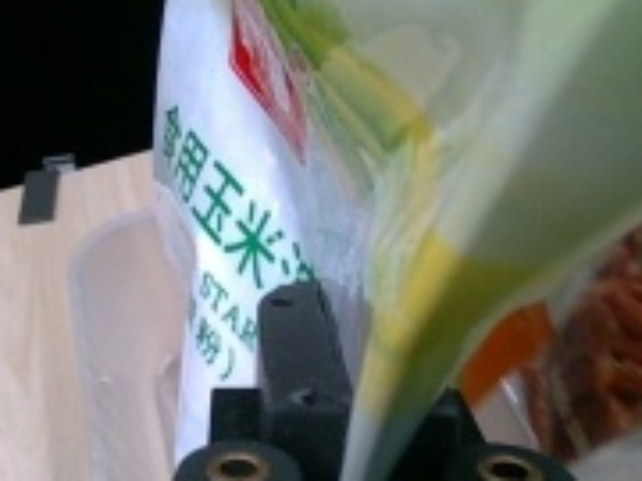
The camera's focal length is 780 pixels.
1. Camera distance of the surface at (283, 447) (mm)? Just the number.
78
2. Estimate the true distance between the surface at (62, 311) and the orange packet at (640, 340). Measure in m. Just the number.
0.281
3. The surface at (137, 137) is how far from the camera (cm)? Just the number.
100.9
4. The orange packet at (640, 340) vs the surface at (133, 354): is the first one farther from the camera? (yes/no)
No.
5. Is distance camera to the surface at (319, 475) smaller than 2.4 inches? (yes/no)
No.
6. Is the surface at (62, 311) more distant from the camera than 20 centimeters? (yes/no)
Yes.
